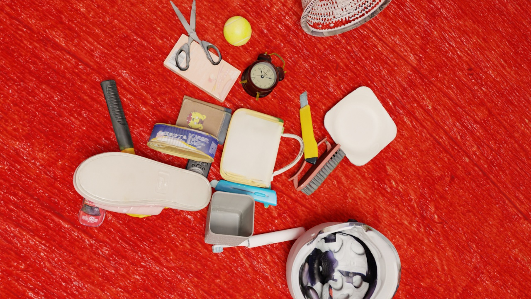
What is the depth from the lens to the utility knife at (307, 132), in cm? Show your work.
Edges: (304, 91), (312, 163)
True size across the line of sight ≈ 17.3 cm
Apparent size = √((312 − 304)² + (163 − 91)²) = 72 px
Focal length ≈ 380 px
Distance = focal length × true size ÷ apparent size = 380 × 17.3 ÷ 72 = 91.3 cm
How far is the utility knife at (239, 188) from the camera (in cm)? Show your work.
Edges: (211, 181), (277, 203)
True size across the line of sight ≈ 15.8 cm
Apparent size = √((277 − 211)² + (203 − 181)²) = 70 px
Distance = focal length × true size ÷ apparent size = 380 × 15.8 ÷ 70 = 85.8 cm
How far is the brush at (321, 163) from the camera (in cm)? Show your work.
Edges: (337, 143), (298, 190)
True size across the line of sight ≈ 14.6 cm
Apparent size = √((337 − 298)² + (190 − 143)²) = 61 px
Distance = focal length × true size ÷ apparent size = 380 × 14.6 ÷ 61 = 91.0 cm
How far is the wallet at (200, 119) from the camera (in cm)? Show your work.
Edges: (179, 112), (228, 127)
True size across the line of sight ≈ 11.5 cm
Apparent size = √((228 − 179)² + (127 − 112)²) = 51 px
Distance = focal length × true size ÷ apparent size = 380 × 11.5 ÷ 51 = 85.7 cm
